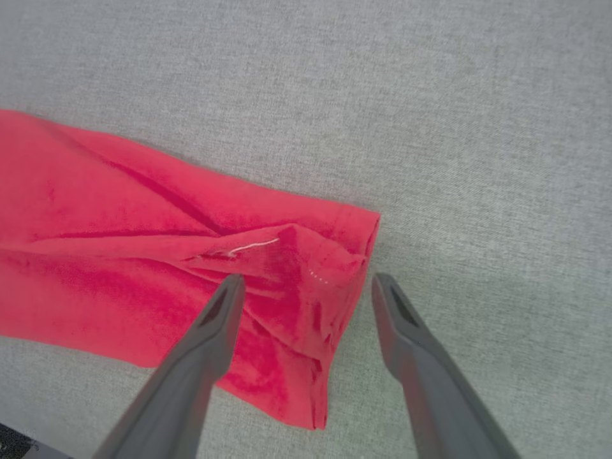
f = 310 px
The depth at the surface at (x=221, y=241) is 5.7 inches.
Of the pair the surface at (x=199, y=347) and the surface at (x=249, y=199), the one farther out is the surface at (x=249, y=199).
Given the surface at (x=83, y=423) and the surface at (x=289, y=323), the farther one from the lens is the surface at (x=83, y=423).
The depth of the surface at (x=490, y=47) is 6.6 inches.
From the viewpoint of this photo, the surface at (x=301, y=303) is 5.5 inches away.
In the real scene, the surface at (x=249, y=199) and the surface at (x=289, y=323) are separated by 2.4 inches, point to point.
The real-world distance between the surface at (x=221, y=241) and the surface at (x=199, y=347) is approximately 2.9 inches.
